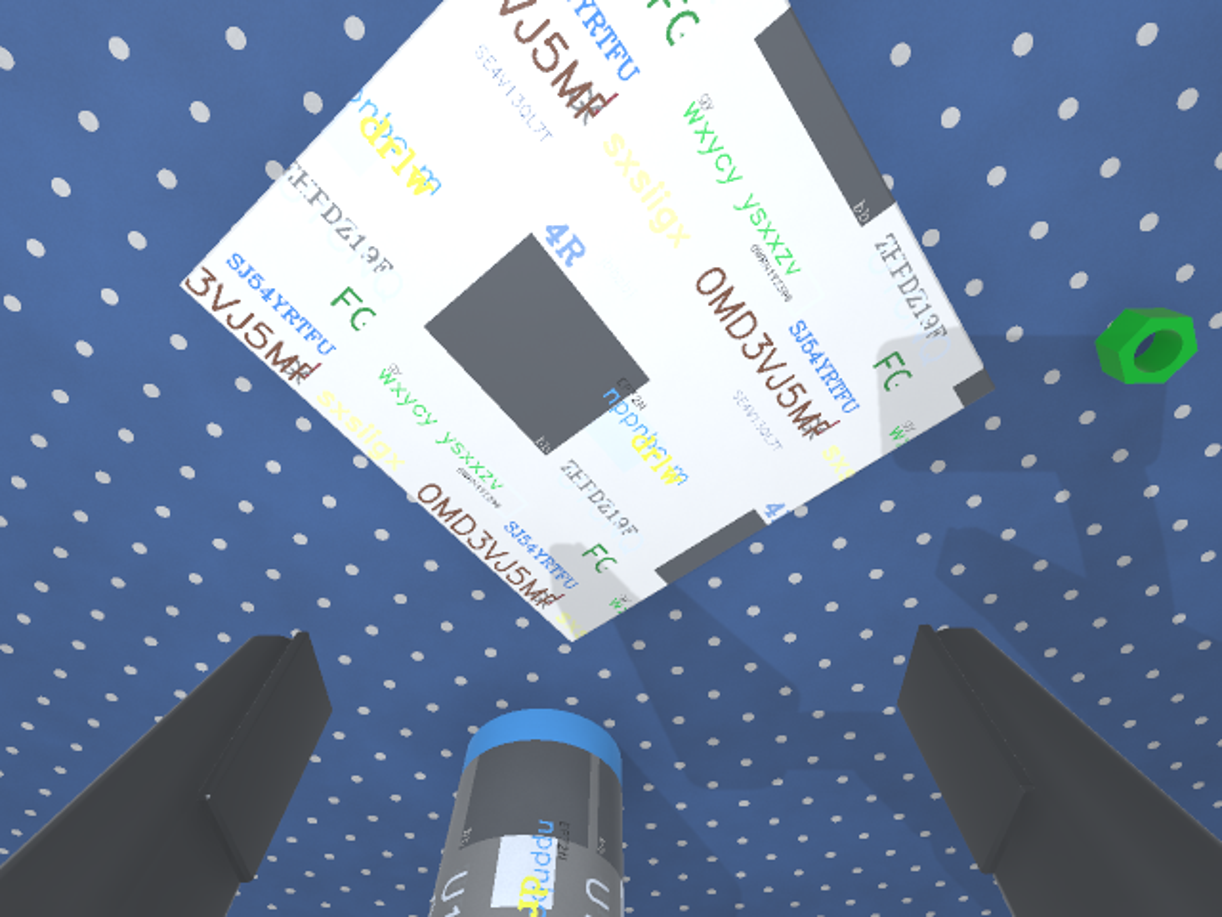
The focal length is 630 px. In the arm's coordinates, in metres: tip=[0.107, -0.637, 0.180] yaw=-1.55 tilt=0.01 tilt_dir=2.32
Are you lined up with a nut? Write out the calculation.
Nut: at (1159, 350)
Spot straight below the gripper: (613, 433)
Gap right in the picture ≈ 0.159 m
Gap up in the picture ≈ 0.015 m
Picture right, in the arm's axes = (cos(yaw), sin(yaw)) = (cos(-1.55), sin(-1.55)) = (0.021, -1.000)
Picture up, in the arm's axes = (-sin(yaw), cos(yaw)) = (1.000, 0.021)
Move = gap right × picture right + gap up × picture up = 0.159 × (0.021, -1.000) + 0.015 × (1.000, 0.021) = (0.018, -0.159) m
New position = tip + move = (0.107, -0.637) + (0.018, -0.159) = (0.125, -0.796) m
Length of the move = √(0.018² + (-0.159)²) = 0.160 m
Lined up (within 0.02 m)? 0.160 ≥ 0.02, so no
